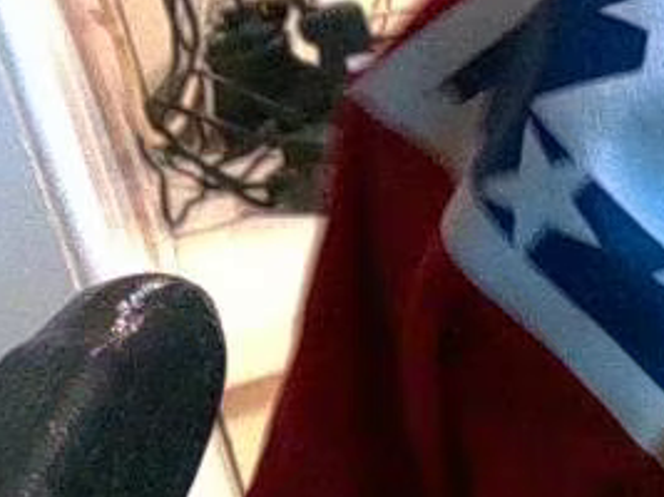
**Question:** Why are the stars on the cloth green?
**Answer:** The stars on the cloth are not green; they are white or very pale.

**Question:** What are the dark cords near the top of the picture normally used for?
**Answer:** Cords like these are normally used to carry power or signals to devices.

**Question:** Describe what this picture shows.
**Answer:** A cloth in red, white and blue with star shapes hangs on the right, with a shiny black rounded object at the lower left and a tangle of dark cords on a pale surface behind them.

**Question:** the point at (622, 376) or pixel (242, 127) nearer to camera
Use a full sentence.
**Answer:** Weighing the point at (622, 376) against pixel (242, 127) for camera distance, the nearer is the point at (622, 376).

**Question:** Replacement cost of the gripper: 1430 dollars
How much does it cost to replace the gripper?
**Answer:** 1430 dollars

